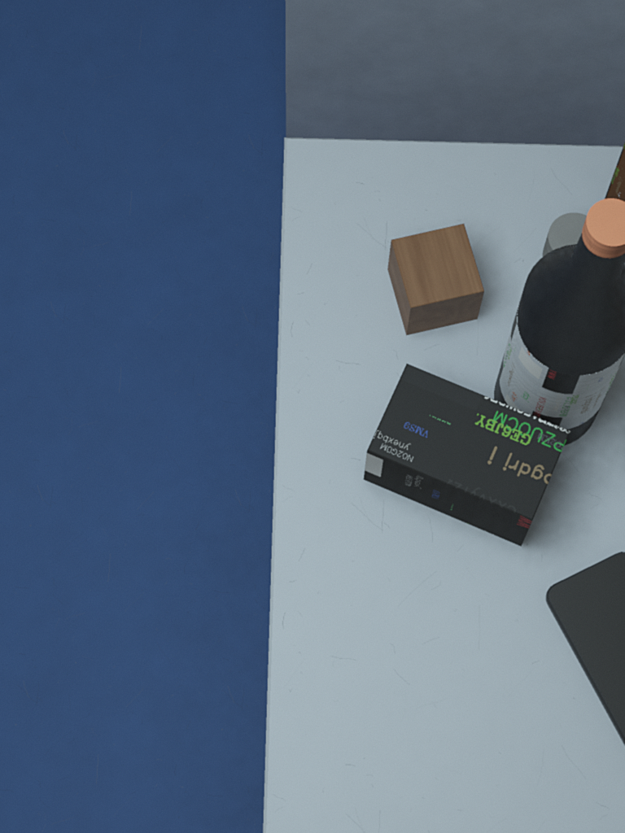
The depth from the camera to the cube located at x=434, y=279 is one hundred thirty-six centimetres.
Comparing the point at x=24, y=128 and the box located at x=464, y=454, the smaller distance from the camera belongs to the box located at x=464, y=454.
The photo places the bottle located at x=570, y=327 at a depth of one hundred eighteen centimetres.
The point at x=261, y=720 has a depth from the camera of two hundred nine centimetres.
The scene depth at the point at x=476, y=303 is one hundred thirty-seven centimetres.
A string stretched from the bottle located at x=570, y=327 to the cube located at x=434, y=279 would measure nineteen centimetres.
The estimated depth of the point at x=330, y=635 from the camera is one hundred thirty-three centimetres.
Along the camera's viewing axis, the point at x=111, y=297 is two hundred twenty-five centimetres out.
